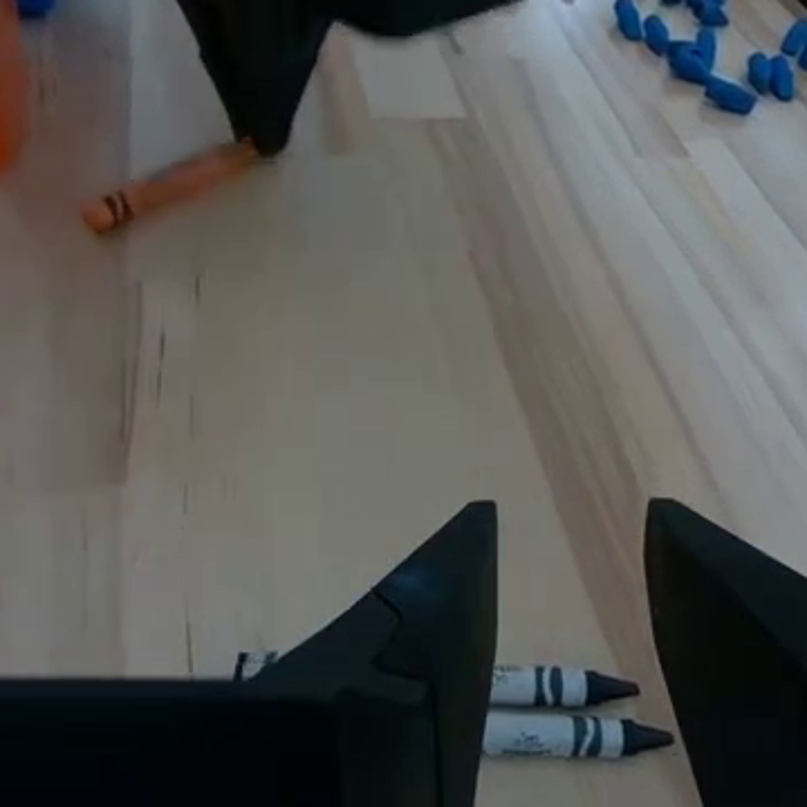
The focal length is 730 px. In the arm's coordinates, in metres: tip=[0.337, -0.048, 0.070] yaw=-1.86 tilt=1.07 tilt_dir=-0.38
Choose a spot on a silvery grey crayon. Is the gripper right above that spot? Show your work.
Silvery grey crayon: at (521, 736)
Spot straight below the gripper: (490, 701)
Error right in the picture ≈ 0.007 m
Error up in the picture ≈ -0.008 m
Picture right, in the arm's axes = (cos(yaw), sin(yaw)) = (cos(-1.86), sin(-1.86)) = (-0.285, -0.958)
Picture up, in the arm's axes = (-sin(yaw), cos(yaw)) = (0.958, -0.285)
Move = error right * picture right + error up * picture up = 0.007 * (-0.285, -0.958) + (-0.008) * (0.958, -0.285) = (-0.010, -0.004) m
New position = tip + move = (0.337, -0.048) + (-0.010, -0.004) = (0.327, -0.052) m
Distance to move = sqrt((-0.010)^2 + (-0.004)^2) = 0.011 m
Lined up (within 0.02 m)? 0.011 < 0.02, so yes
